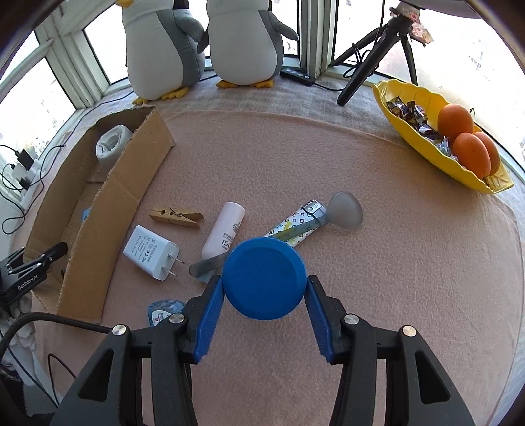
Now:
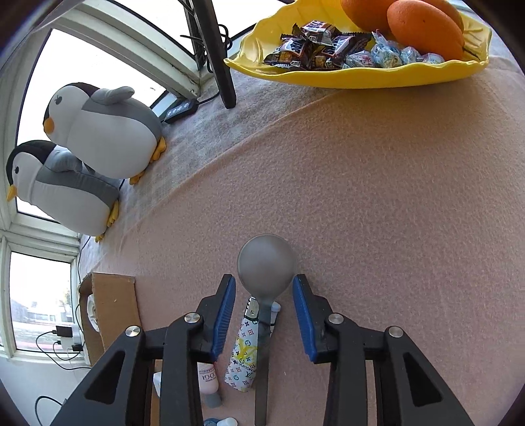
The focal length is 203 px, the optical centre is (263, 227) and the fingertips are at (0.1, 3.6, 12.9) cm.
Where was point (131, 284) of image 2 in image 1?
[169, 145]
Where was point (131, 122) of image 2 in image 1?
[272, 51]
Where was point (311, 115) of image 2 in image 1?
[387, 145]
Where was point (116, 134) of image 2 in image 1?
[256, 48]
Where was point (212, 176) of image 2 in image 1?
[310, 127]
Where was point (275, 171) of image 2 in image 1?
[355, 153]
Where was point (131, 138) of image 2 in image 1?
[259, 60]
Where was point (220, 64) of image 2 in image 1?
[360, 79]
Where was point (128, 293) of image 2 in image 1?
[163, 148]
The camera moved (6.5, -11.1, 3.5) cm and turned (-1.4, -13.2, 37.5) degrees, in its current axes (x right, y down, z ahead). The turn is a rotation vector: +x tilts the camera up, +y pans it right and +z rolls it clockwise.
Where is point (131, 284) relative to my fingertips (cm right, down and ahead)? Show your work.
Match in image 1: (169, 145)
Lens distortion: too large to triangulate
Depth ≈ 22.3 cm
Right of the camera ≈ -17.8 cm
Down from the camera ≈ 7.7 cm
Offset = (right, down, depth) - fingertips = (-17.8, 7.7, 22.3) - (0.1, 3.6, 12.9) = (-17.9, 4.1, 9.4) cm
Between the fingers? no
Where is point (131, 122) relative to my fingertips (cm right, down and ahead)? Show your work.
Match in image 1: (272, 51)
Lens distortion: noticeable, but triangulation still works here
With the camera's turn undone = (272, 51) rotated by (1.4, 13.2, -37.5) degrees = (205, 64)
Shift in x = 205 - 131 = 74 px
Pixels from centre = 205 - 263 = -58 px
Depth = (focal length * move right - pixels from centre * move ahead) / shift = (203 * 6.5 - (-58) * 3.5) / 74 = (1319.5 - (-203)) / 74 = 1522.5 / 74 = 20.6 cm
Right of the camera ≈ -18.0 cm
Down from the camera ≈ -14.5 cm
Offset = (right, down, depth) - fingertips = (-18.0, -14.5, 20.6) - (0.1, 3.6, 12.9) = (-18.1, -18.1, 7.7) cm
Between the fingers? no
